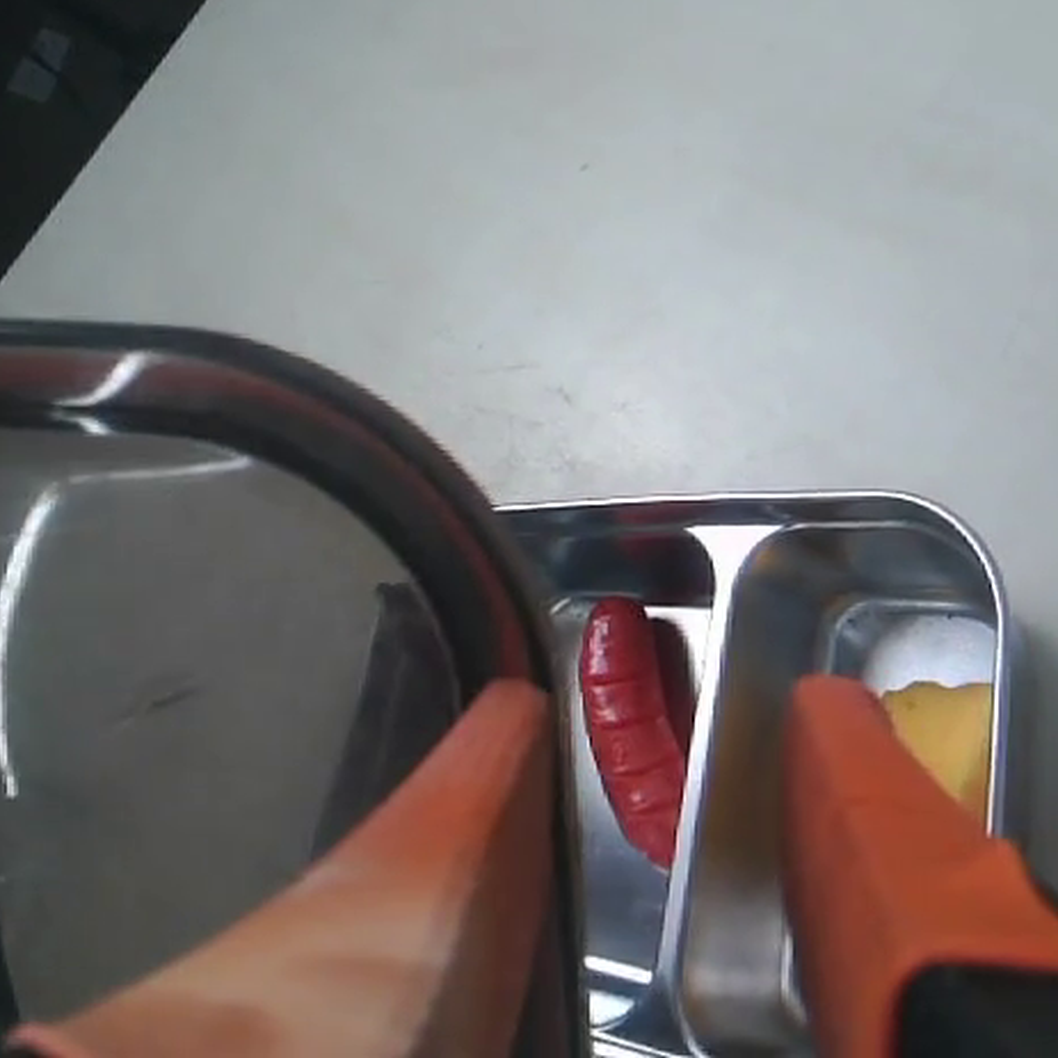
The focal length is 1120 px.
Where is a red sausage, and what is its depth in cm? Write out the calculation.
Pixel: (629, 732)
Edge pixels: (599, 600), (666, 867)
Apparent span = √((666 - 599)² + (867 - 600)²) = 275 px
Physical span ≈ 9.0 cm
Distance = focal length × physical span / apparent span = 1120 × 9.0 / 275 = 36.7 cm
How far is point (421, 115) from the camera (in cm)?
61.9
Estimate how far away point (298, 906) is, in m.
0.075
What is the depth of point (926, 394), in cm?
37.4
